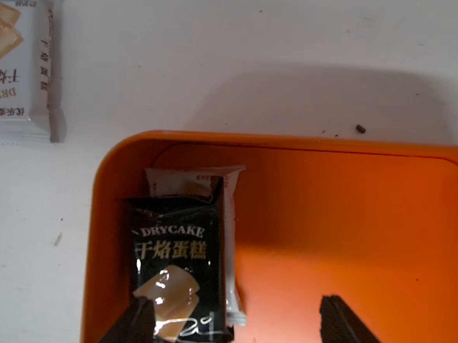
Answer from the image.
- relative to the black cookie packet at [176, 224], is the white packet at [8, 14] left or right in the picture?
= left
- Vertically in the image, from the black cookie packet at [176, 224] to the white packet at [8, 14]: up or down?
= up
